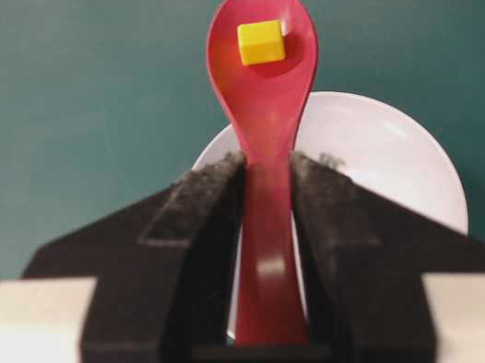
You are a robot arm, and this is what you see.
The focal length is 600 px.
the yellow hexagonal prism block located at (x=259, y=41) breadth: 13 mm.
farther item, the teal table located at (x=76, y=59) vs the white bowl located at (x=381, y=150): The teal table.
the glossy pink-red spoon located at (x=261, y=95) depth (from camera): 178 mm.
